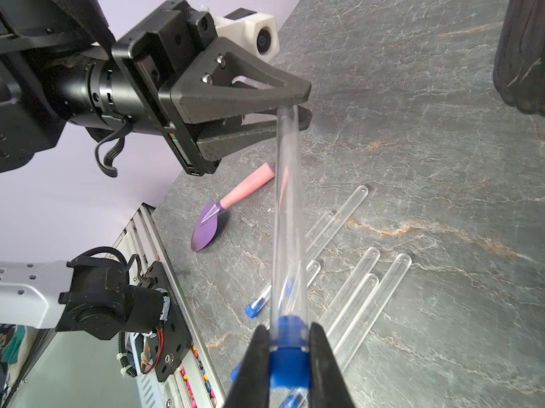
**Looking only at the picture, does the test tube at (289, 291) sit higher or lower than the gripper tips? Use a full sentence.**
The test tube at (289, 291) is higher in the picture.

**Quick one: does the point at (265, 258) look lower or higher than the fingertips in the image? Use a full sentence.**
In the image, the point at (265, 258) appears higher than the fingertips.

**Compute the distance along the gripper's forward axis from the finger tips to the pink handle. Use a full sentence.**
The forward distance from the fingertips along the tool axis to the pink handle is 31.2 cm.

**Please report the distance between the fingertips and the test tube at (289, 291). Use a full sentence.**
The test tube at (289, 291) sits 1.9 cm from the gripper's fingertips.

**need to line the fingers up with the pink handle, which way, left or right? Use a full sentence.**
The lateral correction needed for the pink handle is to the left.

